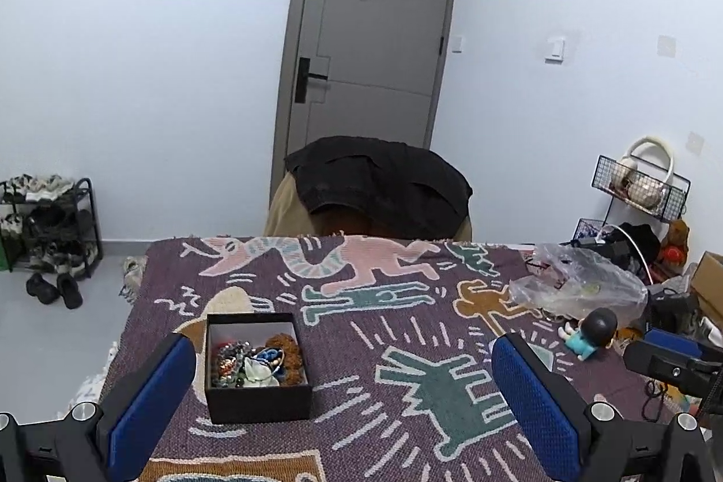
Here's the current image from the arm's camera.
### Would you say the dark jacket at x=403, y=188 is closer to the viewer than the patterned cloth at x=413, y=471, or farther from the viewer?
farther

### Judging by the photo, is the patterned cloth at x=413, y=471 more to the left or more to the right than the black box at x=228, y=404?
right

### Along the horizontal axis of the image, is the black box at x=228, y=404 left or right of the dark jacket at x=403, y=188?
left

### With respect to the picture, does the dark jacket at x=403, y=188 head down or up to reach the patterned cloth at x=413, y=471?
down

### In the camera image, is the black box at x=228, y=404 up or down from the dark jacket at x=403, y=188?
down

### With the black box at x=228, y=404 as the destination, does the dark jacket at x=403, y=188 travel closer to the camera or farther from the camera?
closer

